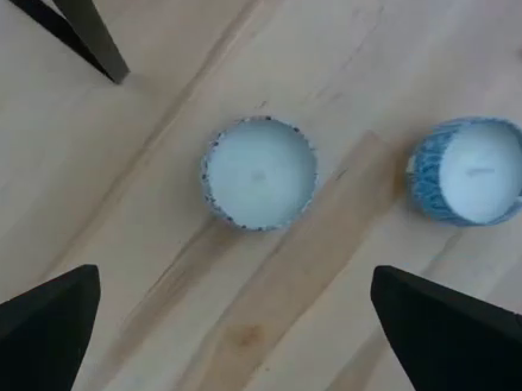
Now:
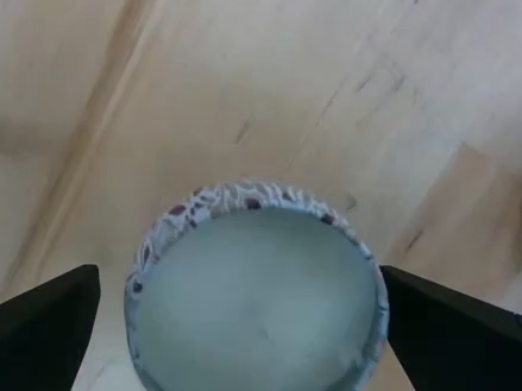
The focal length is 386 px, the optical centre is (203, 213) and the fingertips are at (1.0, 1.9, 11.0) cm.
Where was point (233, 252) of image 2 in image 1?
[255, 141]
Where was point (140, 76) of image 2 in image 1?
[223, 66]
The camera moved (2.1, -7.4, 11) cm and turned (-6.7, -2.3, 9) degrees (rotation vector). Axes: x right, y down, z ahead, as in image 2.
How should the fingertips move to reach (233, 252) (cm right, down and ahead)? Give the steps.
Match in image 1: (255, 141)
Lens distortion: small
With the camera's turn undone = (255, 141) rotated by (6.7, 2.3, -9) degrees = (257, 84)
Shift in y = 84 − 252 = -168 px
Pixels from centre = 84 − 213 = -129 px
Depth = (focal length × move down − pixels from centre × move ahead) ÷ shift = (386 × (-7.4) − (-129) × 11) ÷ (-168) = (-2856.4 − (-1419)) ÷ (-168) = -1437.4 ÷ (-168) = 8.6 cm
Right of the camera = (x − centre x) × depth ÷ focal length = (233 − 203) × 8.6 ÷ 386 = 0.7 cm
Down from the camera = (y − centre y) × depth ÷ focal length = (252 − 213) × 8.6 ÷ 386 = 0.9 cm
Offset = (right, down, depth) − fingertips = (0.7, 0.9, 8.6) − (1.0, 1.9, 11.0) = (-0.3, -1.0, -2.4) cm
Between the fingers? maybe
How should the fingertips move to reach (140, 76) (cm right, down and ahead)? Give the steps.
Match in image 1: (223, 66)
Lens distortion: small
With the camera's turn undone = (223, 66) rotated by (6.7, 2.3, -9) degrees = (212, 9)
Shift in x = 212 − 140 = 72 px
Pixels from centre = 212 − 203 = 9 px
Depth = (focal length × move right − pixels from centre × move ahead) ÷ shift = (386 × 2.1 − 9 × 11) ÷ 72 = (810.6 − 99) ÷ 72 = 711.6 ÷ 72 = 9.9 cm
Right of the camera = (x − centre x) × depth ÷ focal length = (140 − 203) × 9.9 ÷ 386 = -1.6 cm
Down from the camera = (y − centre y) × depth ÷ focal length = (76 − 213) × 9.9 ÷ 386 = -3.5 cm
Offset = (right, down, depth) − fingertips = (-1.6, -3.5, 9.9) − (1.0, 1.9, 11.0) = (-2.6, -5.4, -1.1) cm
Between the fingers? no
